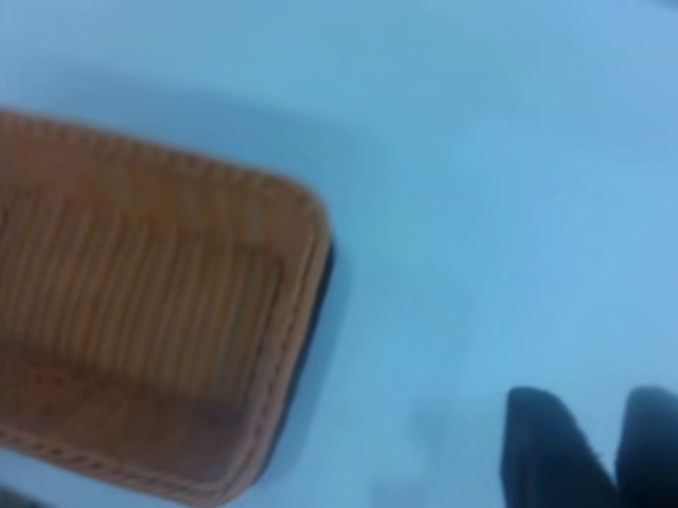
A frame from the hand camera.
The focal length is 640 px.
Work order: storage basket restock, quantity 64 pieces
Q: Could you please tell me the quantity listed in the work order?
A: 64 pieces
Q: Let me know the depth of point column 17, row 104.
A: about 46.8 cm
Q: Where along the depth axis is the brown basket near column 148, row 339, counting from the camera?
A: about 45.0 cm
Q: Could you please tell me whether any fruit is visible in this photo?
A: No, there isn't any.
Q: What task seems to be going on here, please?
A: The gripper may be moving near the basket to pick it up or place something in it, though it isn't holding anything visible.
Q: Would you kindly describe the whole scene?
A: A brown basket with rounded corners and a ribbed bottom sits on a light blue surface, partly cut off at the left edge. Two dark gripper fingers reach in from the lower right. The image is rather blurry, and the basket looks empty.
